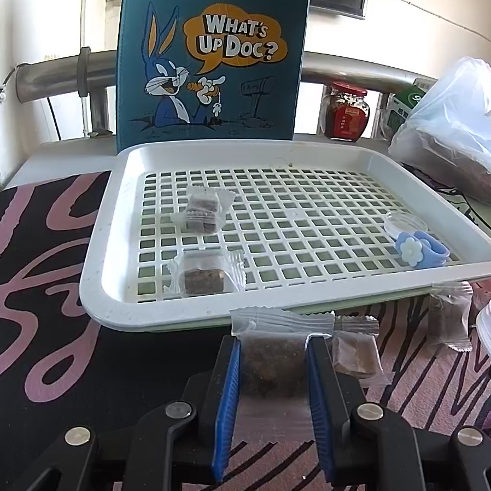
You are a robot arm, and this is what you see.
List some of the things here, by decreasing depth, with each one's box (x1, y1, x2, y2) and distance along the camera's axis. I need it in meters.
glass jar: [320, 81, 370, 142]; 0.526 m
blue flower hair clip: [395, 231, 450, 269]; 0.237 m

